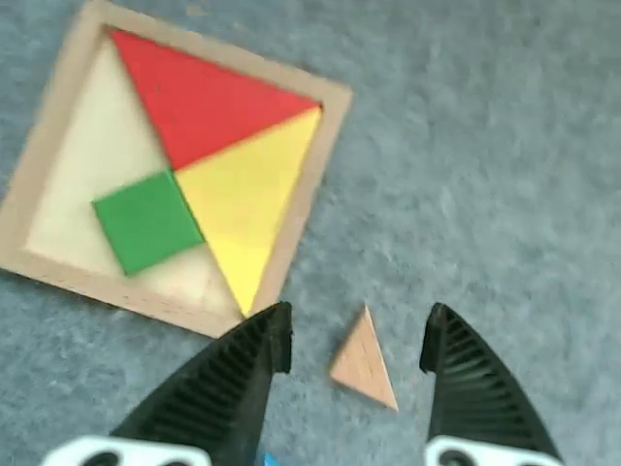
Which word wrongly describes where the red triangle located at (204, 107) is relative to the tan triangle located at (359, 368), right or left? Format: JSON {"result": "right"}
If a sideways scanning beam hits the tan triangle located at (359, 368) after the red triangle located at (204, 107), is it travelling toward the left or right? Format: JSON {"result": "right"}
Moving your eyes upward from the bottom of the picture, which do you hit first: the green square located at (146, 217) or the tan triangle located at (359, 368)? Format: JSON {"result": "the tan triangle"}
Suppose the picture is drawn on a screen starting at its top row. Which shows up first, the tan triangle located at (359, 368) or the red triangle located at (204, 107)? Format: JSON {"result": "the red triangle"}
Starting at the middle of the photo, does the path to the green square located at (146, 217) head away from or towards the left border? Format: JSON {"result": "towards"}
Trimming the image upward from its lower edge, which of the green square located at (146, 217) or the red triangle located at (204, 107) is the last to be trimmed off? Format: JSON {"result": "the red triangle"}
